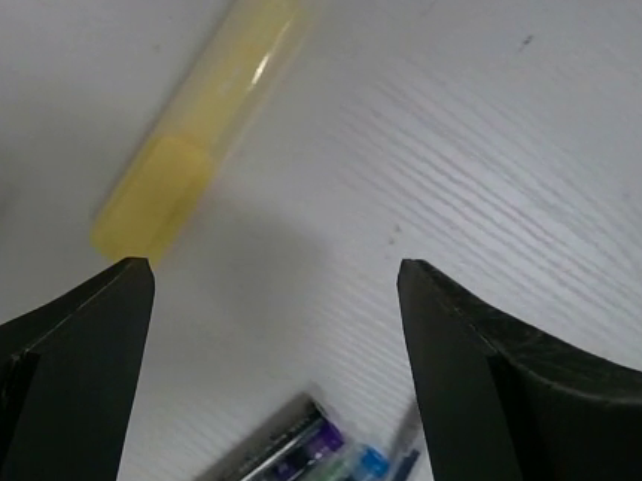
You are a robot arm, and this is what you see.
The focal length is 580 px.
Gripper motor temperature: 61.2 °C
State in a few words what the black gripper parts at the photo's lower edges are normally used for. Grasping and holding objects
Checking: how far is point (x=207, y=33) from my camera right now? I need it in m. 0.186 meters
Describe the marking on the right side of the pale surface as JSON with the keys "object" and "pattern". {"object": "pale surface", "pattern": "faint parallel diagonal lines"}
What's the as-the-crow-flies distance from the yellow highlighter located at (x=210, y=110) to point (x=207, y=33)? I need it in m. 0.026 meters
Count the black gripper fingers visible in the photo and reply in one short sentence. There are two black gripper fingers.
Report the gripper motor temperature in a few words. 61.2 °C
